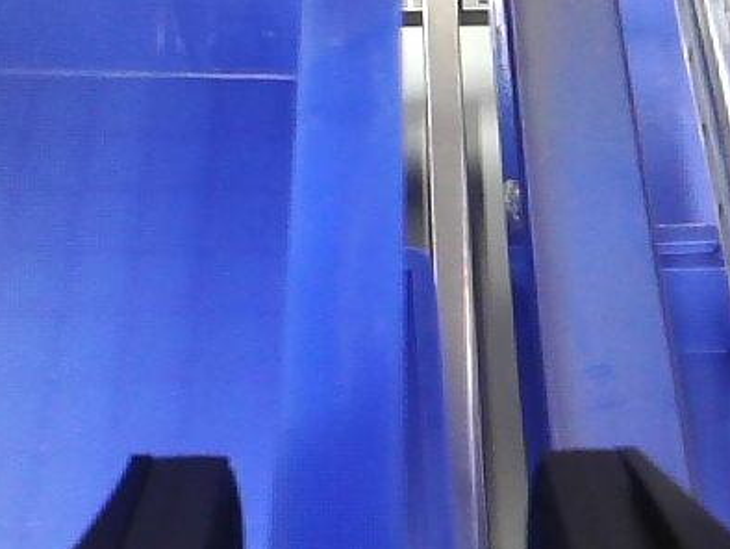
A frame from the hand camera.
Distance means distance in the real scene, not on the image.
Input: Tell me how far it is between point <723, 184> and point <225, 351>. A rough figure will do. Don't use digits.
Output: eighteen centimetres
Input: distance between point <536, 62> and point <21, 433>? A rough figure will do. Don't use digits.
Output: twenty centimetres
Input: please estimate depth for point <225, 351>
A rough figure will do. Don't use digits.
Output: twenty-nine centimetres
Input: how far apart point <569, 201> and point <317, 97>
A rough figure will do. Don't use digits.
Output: twelve centimetres
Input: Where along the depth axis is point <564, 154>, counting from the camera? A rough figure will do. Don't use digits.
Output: twenty-eight centimetres
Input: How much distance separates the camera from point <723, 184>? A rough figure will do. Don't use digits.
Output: thirty-two centimetres
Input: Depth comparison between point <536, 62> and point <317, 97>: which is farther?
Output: point <536, 62>
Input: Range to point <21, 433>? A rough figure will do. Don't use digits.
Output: twenty-eight centimetres
